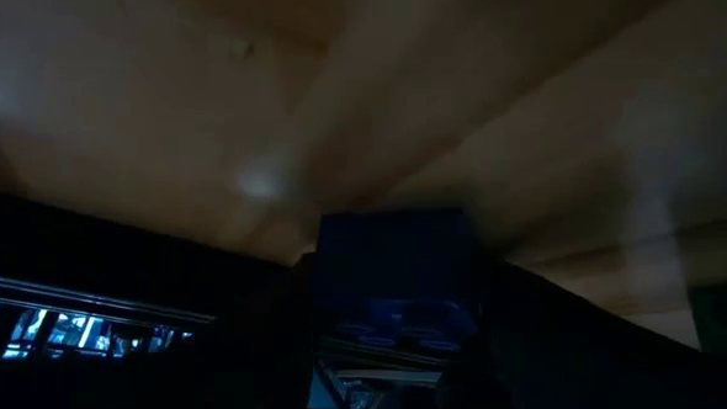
Prompt: Depth to the spot at [412, 302], please. Roughly is fine.
Response: 8 centimetres

Prompt: So is the spot at [465, 213] further from the camera than 6 centimetres, would you say?
Response: yes

Prompt: Tell me the distance from the camera to the spot at [227, 212]. Roughly is fine.
Response: 9 centimetres

Prompt: what is distance between the spot at [227, 212] and the spot at [718, 235]
Roughly is fine.
Response: 10 centimetres

Prompt: Range to the spot at [270, 133]? Roughly is fine.
Response: 6 centimetres

